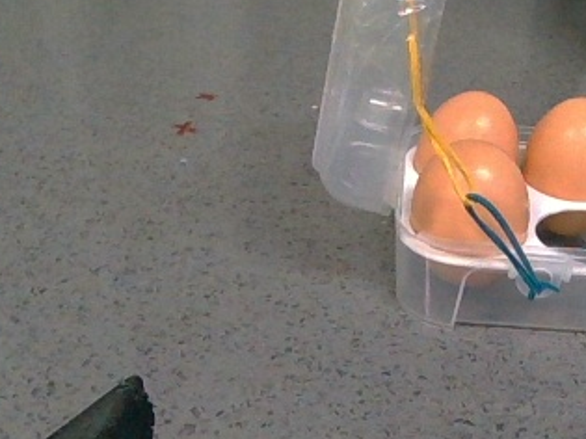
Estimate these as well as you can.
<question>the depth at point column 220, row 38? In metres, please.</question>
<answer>It's roughly 0.567 metres from the lens.</answer>
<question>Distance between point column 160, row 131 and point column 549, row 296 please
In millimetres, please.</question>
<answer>Estimated: 244 millimetres.</answer>
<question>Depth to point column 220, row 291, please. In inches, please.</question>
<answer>I'd estimate 11.3 inches.</answer>
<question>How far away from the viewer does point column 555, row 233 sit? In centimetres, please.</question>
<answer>It's 27.5 centimetres away.</answer>
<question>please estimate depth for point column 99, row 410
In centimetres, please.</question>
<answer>About 9.3 centimetres from the camera.</answer>
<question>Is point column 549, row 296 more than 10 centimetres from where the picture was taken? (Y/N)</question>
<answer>Y</answer>
